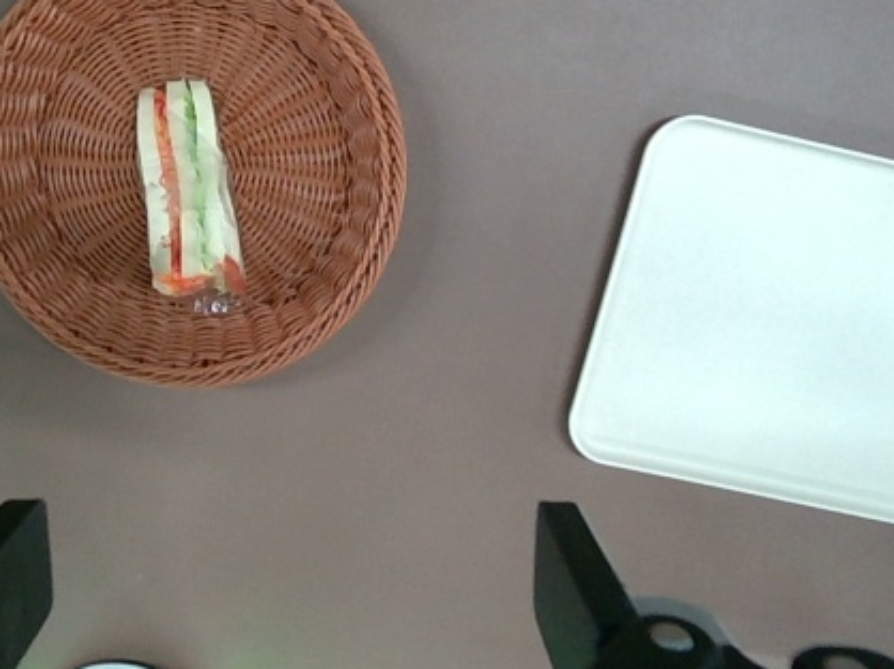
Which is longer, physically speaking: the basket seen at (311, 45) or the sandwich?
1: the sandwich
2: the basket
2
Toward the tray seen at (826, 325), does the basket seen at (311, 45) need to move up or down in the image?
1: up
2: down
2
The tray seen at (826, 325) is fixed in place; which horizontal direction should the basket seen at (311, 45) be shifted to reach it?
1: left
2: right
2
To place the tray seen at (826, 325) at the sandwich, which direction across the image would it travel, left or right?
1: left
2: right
1
